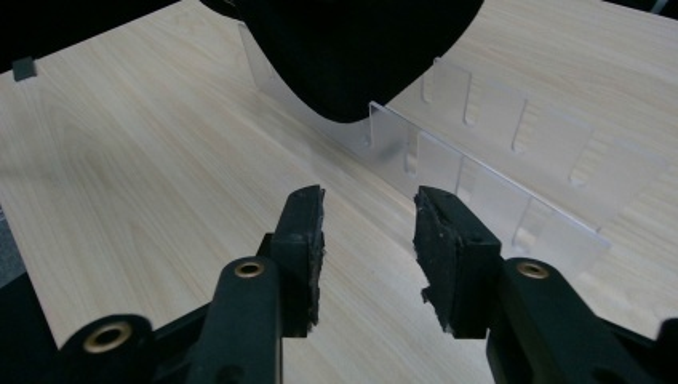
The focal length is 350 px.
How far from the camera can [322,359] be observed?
7.45 inches

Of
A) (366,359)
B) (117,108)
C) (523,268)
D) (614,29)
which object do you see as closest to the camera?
(523,268)

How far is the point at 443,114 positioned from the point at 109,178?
0.270 metres

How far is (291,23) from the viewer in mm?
170

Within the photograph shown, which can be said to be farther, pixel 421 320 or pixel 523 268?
pixel 421 320

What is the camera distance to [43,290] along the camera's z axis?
0.224m

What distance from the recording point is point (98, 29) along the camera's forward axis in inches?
17.87

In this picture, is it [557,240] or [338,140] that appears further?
[338,140]

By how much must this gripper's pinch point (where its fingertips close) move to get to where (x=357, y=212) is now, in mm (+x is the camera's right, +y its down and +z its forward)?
(5, 5, 133)

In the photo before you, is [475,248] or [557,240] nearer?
[475,248]

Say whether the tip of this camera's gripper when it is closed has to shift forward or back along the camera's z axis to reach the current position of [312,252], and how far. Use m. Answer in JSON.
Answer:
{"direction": "back", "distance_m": 0.033}

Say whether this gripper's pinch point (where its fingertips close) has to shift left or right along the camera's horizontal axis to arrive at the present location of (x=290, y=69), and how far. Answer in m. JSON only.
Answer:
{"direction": "left", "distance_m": 0.032}

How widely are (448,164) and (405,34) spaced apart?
0.285 ft

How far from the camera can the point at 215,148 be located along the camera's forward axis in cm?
29.3

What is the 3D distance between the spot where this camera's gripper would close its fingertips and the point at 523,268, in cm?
5.1

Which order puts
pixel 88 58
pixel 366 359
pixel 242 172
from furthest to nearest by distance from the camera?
pixel 88 58, pixel 242 172, pixel 366 359

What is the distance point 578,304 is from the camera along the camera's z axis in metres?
0.061

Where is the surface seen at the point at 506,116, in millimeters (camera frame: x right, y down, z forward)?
(108, -49, 221)

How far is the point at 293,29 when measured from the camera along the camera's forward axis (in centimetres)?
17.1

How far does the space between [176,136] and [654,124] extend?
15.81 inches

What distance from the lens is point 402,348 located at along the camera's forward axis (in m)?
0.190

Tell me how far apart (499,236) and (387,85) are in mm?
113

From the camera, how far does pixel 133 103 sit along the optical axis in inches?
13.38

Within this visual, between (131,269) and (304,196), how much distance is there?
18.7 centimetres

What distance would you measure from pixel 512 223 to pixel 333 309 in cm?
11.1

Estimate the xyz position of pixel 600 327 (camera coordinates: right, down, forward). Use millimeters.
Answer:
(43, 22, 56)

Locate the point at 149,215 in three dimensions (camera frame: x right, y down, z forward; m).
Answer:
(-0.139, 0.016, 0.255)
